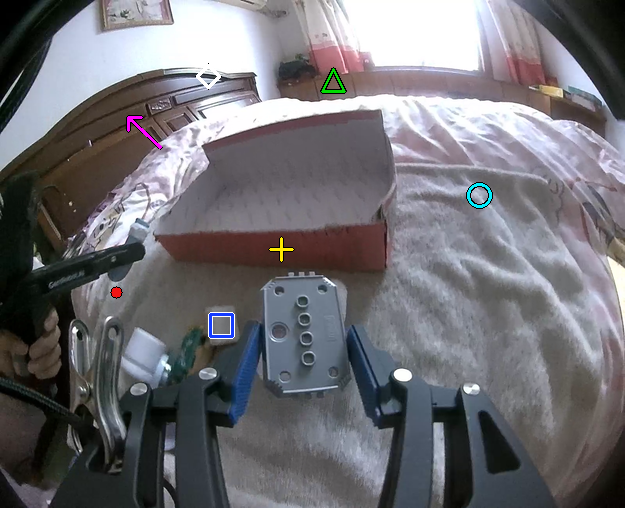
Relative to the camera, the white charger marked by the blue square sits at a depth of 18cm.
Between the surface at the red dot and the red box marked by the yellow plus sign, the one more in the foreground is the red box marked by the yellow plus sign.
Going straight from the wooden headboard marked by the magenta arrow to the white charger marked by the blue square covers 130cm.
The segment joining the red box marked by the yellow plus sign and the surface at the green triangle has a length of 241cm.
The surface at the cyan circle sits 21cm from the camera.
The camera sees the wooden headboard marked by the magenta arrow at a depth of 79cm.
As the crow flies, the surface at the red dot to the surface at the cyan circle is 50cm.
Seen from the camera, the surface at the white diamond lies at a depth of 115cm.
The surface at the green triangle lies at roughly 179cm from the camera.
